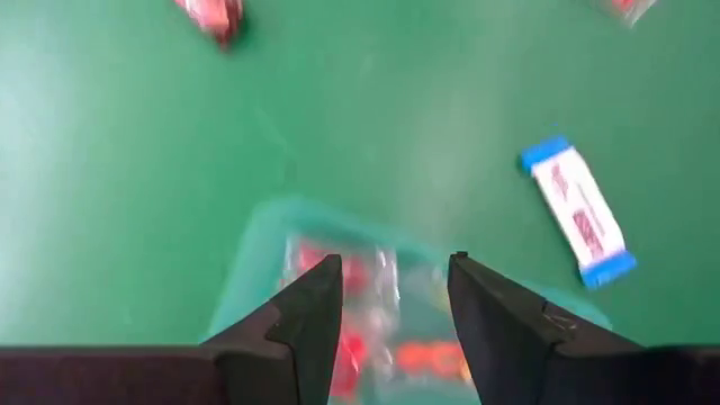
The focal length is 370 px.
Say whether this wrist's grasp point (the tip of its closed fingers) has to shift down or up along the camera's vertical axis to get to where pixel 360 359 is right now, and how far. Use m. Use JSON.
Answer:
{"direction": "down", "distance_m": 0.080}

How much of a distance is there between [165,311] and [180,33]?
7.72 inches

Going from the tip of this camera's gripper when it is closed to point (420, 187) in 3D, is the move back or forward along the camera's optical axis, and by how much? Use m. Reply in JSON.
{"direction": "forward", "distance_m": 0.136}

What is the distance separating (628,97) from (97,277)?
1.259 feet

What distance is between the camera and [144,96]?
257 millimetres

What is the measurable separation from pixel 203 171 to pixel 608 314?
28.7 centimetres

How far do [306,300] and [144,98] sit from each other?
251 millimetres

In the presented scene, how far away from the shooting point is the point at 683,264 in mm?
237

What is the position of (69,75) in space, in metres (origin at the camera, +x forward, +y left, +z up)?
(0.260, 0.212, 0.094)

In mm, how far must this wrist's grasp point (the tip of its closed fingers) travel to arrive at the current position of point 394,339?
145

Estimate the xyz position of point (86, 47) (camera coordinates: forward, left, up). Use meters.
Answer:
(0.261, 0.201, 0.115)

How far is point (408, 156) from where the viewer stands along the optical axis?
0.247m

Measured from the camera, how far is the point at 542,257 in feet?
0.786

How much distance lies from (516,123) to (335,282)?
8.14 inches

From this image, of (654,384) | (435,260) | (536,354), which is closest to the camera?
(654,384)

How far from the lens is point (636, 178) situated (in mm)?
241

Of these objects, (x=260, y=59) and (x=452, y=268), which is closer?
(x=452, y=268)

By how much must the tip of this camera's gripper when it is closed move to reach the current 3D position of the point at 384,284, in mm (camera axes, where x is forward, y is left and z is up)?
(132, -4, -33)

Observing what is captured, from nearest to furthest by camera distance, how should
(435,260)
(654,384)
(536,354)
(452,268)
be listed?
(654,384) → (536,354) → (452,268) → (435,260)

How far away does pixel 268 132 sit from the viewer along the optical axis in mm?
252

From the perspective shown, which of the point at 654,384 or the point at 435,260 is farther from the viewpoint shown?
the point at 435,260

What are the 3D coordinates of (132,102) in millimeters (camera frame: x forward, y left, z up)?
(257, 164, 73)

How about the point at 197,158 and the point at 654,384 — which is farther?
the point at 197,158

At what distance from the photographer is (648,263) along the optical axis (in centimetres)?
23.7

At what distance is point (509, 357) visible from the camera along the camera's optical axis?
7.0 centimetres

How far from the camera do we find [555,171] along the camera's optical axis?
0.769 feet

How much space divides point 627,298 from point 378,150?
191 millimetres
